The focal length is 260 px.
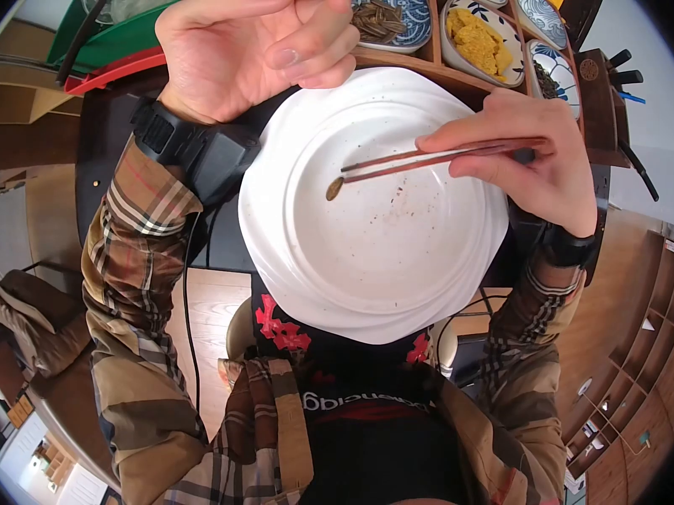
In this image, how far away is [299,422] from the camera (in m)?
0.20

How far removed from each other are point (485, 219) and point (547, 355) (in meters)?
0.21

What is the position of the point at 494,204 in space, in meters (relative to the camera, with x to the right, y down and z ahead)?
(0.135, -0.041, 0.189)

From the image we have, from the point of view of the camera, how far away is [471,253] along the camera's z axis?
0.20 m

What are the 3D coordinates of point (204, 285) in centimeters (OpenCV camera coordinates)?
(-57.1, 14.5, 100.7)

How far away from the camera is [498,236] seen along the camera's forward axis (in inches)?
7.80

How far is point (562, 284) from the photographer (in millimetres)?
178

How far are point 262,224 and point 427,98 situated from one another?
15.6 cm

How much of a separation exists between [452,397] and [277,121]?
305 mm

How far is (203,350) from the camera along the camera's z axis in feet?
3.47

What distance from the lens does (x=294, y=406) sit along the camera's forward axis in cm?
22.8

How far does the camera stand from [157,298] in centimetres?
19.9

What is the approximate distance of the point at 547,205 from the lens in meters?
0.12

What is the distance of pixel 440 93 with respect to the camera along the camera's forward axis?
16.2 centimetres

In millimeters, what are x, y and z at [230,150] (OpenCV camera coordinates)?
(-65, -63, 141)
